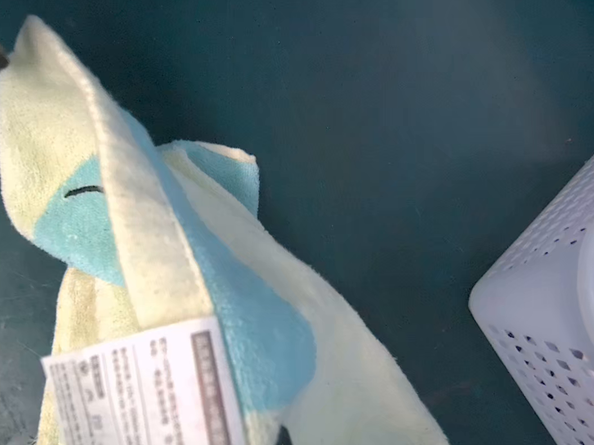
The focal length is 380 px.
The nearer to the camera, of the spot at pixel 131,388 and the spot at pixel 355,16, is the spot at pixel 131,388.
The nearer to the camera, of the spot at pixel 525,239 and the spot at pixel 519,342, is the spot at pixel 519,342.
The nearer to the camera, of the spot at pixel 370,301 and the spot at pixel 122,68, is the spot at pixel 122,68.
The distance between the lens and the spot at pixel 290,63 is 10.1 inches.
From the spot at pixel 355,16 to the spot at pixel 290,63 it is 2.6 inches.
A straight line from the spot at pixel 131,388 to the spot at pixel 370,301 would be 7.4 inches long.
